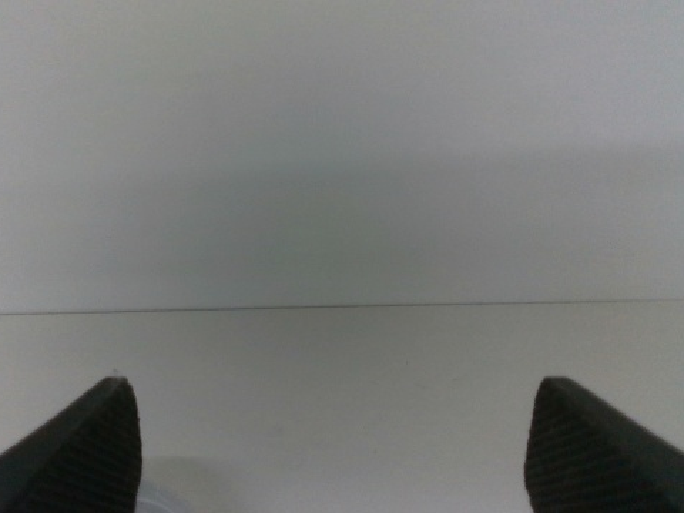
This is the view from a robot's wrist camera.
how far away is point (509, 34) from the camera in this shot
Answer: 46.0 cm
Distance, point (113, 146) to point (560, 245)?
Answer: 40.2 cm
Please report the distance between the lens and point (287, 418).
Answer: 58.2 cm
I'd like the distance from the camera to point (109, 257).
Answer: 65.0 cm
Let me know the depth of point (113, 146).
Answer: 54.8 cm
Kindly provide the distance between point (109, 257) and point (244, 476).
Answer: 26.5 cm
